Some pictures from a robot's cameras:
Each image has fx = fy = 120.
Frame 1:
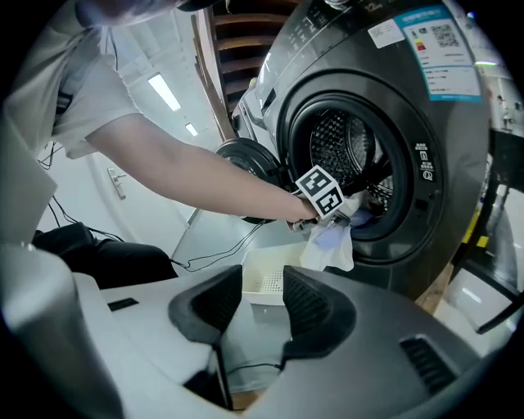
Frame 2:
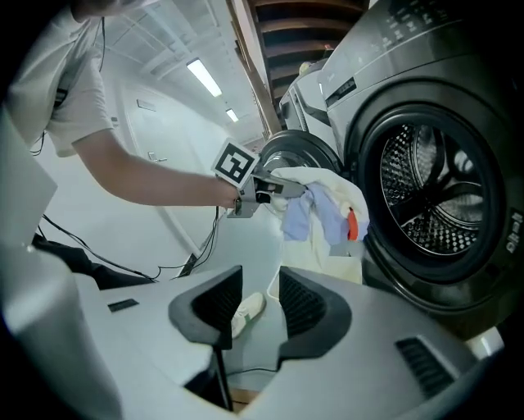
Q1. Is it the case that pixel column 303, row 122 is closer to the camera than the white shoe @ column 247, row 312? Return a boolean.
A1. False

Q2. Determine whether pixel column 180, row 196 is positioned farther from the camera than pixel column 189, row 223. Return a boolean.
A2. False

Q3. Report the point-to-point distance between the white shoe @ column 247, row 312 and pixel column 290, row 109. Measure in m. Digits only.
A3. 1.27

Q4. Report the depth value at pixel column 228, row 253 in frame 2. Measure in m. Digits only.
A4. 1.07

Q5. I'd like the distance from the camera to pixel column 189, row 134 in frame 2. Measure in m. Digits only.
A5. 1.68

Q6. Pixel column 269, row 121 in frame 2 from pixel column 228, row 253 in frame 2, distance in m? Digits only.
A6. 1.66

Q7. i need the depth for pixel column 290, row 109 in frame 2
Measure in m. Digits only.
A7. 0.73

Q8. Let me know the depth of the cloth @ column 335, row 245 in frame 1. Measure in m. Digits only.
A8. 0.34

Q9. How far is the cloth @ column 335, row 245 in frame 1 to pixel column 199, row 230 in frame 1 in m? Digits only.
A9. 1.74

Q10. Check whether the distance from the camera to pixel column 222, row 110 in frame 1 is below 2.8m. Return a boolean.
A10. True

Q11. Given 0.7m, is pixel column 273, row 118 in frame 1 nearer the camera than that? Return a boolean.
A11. True

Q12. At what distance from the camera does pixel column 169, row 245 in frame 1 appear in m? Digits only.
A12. 1.22

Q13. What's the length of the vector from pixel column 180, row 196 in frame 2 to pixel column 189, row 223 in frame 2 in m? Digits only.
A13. 1.21

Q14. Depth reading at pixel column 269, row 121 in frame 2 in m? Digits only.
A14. 1.43

